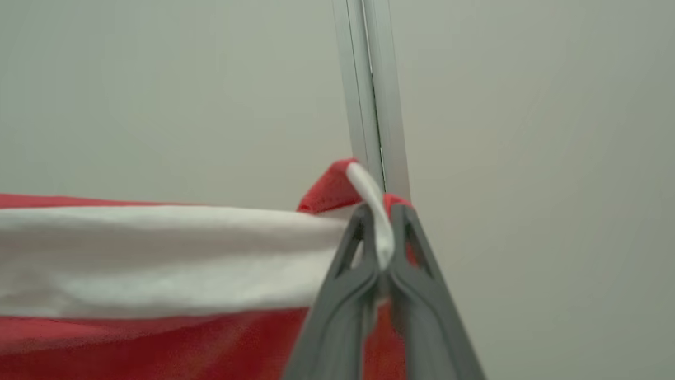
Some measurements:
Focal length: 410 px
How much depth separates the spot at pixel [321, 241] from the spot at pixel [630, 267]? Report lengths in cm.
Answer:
Approximately 34.1 centimeters.
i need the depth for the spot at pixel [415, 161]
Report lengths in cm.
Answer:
Approximately 53.9 centimeters.
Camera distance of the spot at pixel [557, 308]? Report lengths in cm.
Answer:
Approximately 49.1 centimeters.
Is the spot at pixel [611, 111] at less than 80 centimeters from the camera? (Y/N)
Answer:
Y.
